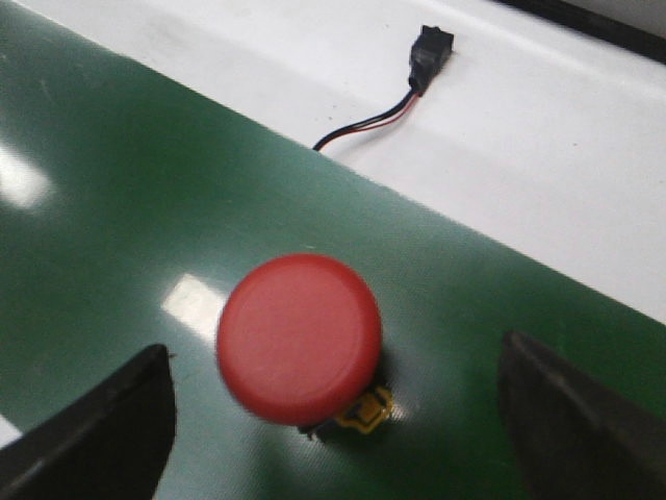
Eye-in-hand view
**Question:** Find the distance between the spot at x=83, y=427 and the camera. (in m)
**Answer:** 0.080

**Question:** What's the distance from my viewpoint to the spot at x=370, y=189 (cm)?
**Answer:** 20.4

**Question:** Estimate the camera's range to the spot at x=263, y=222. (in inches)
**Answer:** 8.0

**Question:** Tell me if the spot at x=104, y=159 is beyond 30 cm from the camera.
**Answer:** No

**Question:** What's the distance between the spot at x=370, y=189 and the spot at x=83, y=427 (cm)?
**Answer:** 14.5

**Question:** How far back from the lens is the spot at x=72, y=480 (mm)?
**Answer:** 72

